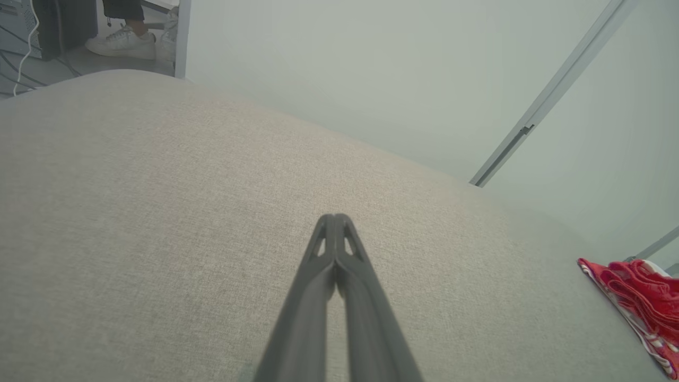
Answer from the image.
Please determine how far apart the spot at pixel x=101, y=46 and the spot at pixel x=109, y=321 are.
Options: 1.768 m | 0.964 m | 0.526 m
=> 1.768 m
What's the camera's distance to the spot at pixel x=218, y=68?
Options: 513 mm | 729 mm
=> 729 mm
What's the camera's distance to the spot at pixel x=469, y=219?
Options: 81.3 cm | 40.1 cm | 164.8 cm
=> 40.1 cm
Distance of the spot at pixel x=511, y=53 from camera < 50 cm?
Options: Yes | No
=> No
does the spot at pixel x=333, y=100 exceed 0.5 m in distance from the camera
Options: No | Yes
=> Yes
